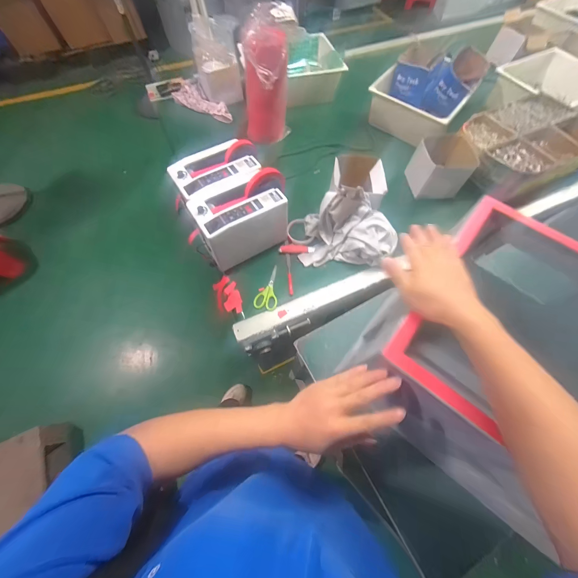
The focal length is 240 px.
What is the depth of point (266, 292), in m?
0.62
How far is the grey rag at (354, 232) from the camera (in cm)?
63.4
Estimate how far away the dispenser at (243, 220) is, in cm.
63.2
